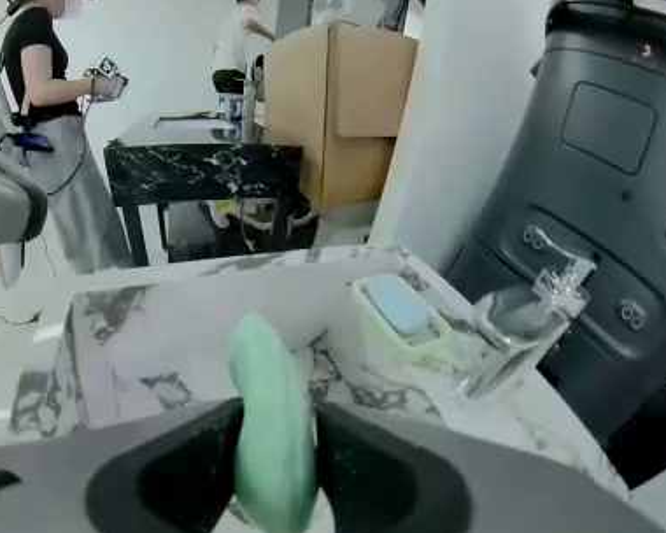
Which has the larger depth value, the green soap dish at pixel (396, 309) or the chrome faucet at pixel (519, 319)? The green soap dish.
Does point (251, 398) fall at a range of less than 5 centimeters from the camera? Nope.
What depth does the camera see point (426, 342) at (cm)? Roughly 27.9 centimeters.
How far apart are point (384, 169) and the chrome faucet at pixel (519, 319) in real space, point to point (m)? Roughly 0.636 meters.
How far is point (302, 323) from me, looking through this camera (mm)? Roughly 368 millimeters.
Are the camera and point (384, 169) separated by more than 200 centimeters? Nope.
